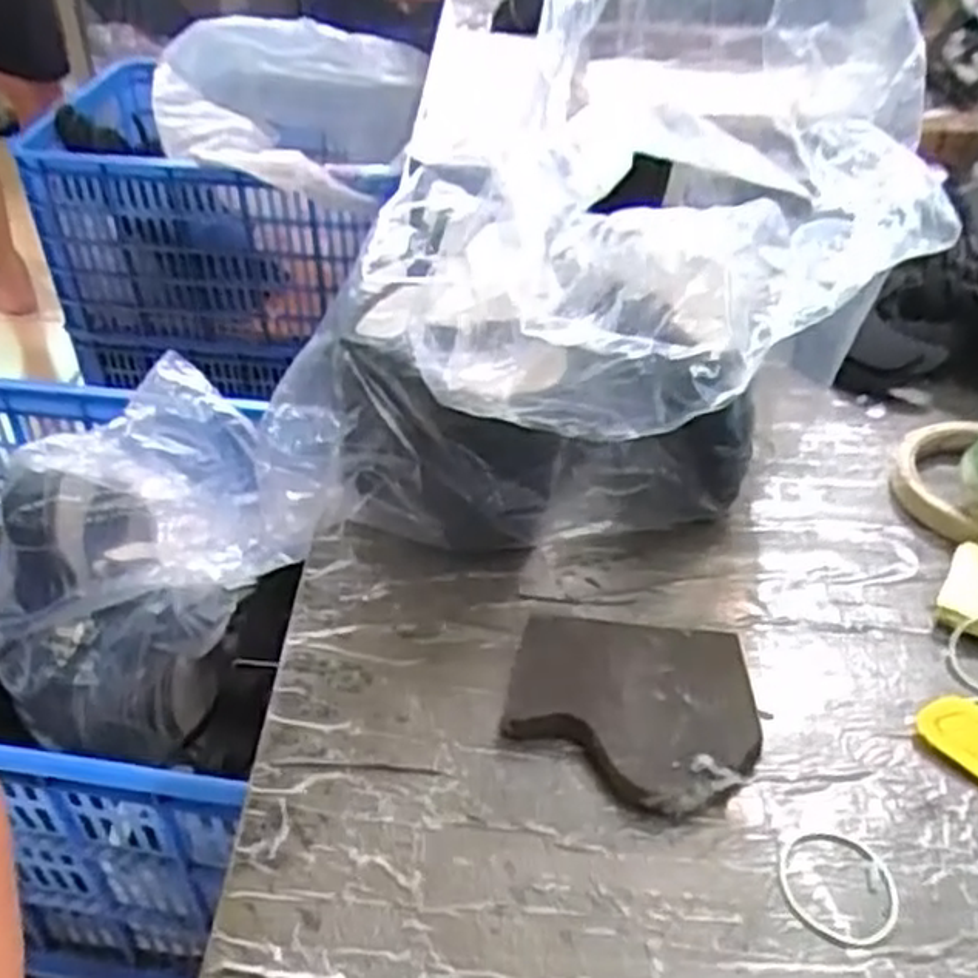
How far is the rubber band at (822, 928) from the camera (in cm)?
39.7
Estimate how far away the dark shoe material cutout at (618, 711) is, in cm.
45.0
